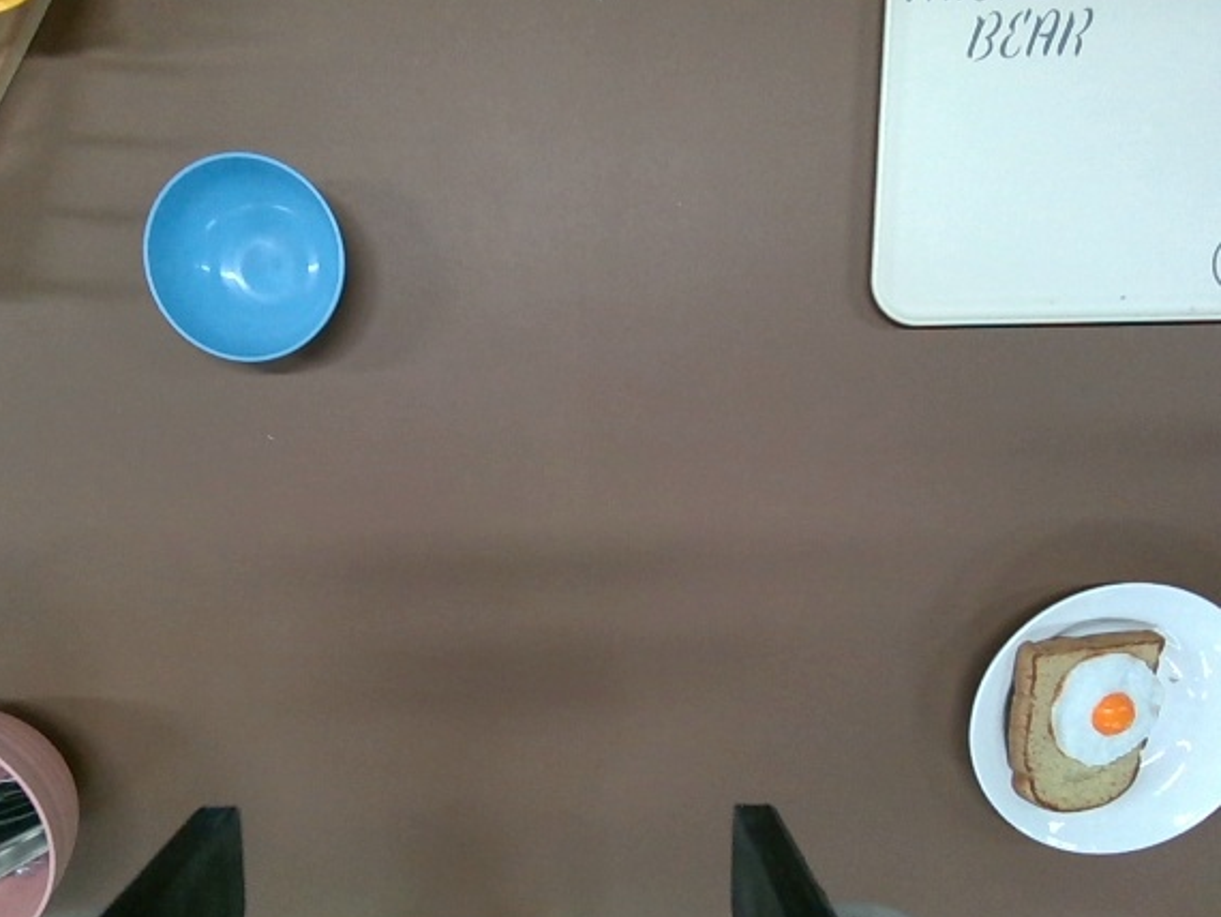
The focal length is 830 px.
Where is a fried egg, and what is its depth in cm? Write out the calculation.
Position in the image: (1108, 701)
Opposite edges: (1063, 750), (1147, 665)
Span in pixels = √((1147 − 1063)² + (750 − 665)²) = 120 px
Physical span ≈ 8.8 cm
Depth = focal length × physical span / span in pixels = 830 × 8.8 / 120 = 60.9 cm
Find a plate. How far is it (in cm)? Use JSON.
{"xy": [1174, 793], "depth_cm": 64.4}
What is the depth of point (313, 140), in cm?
57.8
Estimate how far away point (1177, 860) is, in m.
0.678
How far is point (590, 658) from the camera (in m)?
0.650
